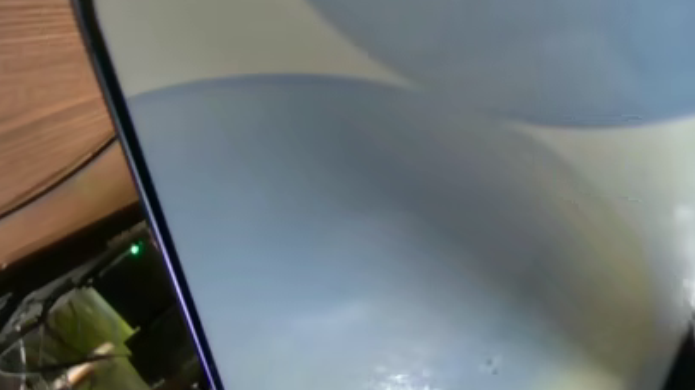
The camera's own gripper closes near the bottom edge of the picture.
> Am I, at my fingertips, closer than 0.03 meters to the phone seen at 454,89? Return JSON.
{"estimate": false}
